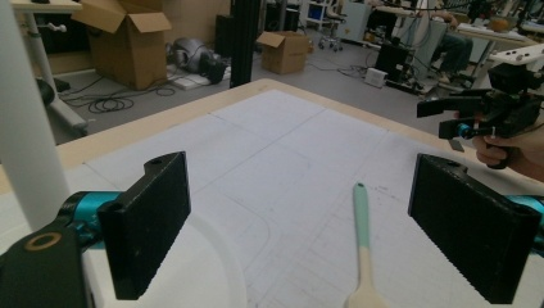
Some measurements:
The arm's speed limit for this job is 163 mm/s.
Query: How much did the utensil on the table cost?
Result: The photo can't tell us that.
Query: i need the depth for the spot at [149, 225]
[mm]
Result: Depth: 74mm.
Query: Next: the spot at [406, 116] or the point near [359, 236], which is closer to the camera?
Result: The point near [359, 236] is closest.
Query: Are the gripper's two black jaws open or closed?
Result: Open
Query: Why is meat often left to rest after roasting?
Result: Resting lets the juices settle back through the meat so fewer run out when it is carved.
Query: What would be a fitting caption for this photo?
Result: A robot gripper reaches over a white-topped table with a kitchen utensil on it in a cluttered workshop.
Query: How much distance separates the camera from the pole near [21, 128]? [mm]
Result: 105mm from the camera.
Query: Which of these two is further from the camera: the spot at [306, 265], the spot at [340, 31]?
Result: The spot at [340, 31], I'd say.
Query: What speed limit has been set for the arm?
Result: 163 mm/s
